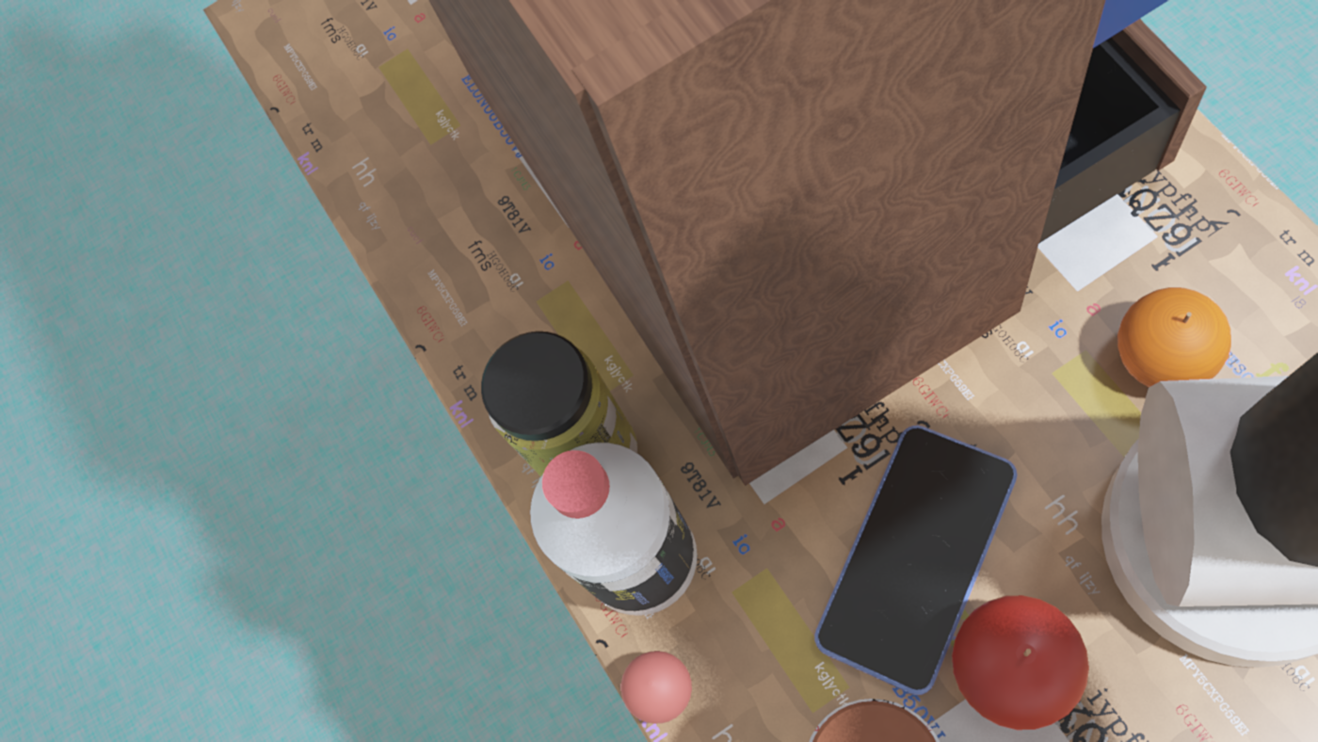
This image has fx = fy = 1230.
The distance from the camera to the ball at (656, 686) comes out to 0.674 m.
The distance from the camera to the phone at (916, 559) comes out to 0.706 m.
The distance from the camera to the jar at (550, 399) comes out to 0.638 m.
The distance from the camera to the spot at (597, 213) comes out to 0.533 m.
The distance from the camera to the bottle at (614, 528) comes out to 0.601 m.
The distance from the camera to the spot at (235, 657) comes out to 1.694 m.
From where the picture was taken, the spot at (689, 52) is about 0.357 m away.
